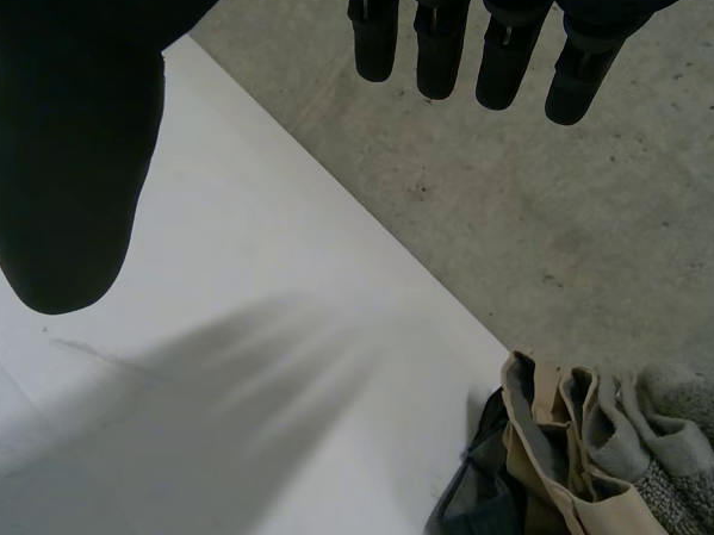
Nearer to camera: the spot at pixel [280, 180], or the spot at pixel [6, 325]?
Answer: spot at pixel [6, 325]
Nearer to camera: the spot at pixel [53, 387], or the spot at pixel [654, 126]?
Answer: spot at pixel [53, 387]
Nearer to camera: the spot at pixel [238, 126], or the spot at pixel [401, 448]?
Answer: spot at pixel [401, 448]
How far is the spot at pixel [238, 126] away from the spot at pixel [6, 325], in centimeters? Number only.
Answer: 42.2
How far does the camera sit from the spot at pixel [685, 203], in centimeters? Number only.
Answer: 55.1
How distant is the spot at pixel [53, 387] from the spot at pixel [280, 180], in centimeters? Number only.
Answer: 37.0
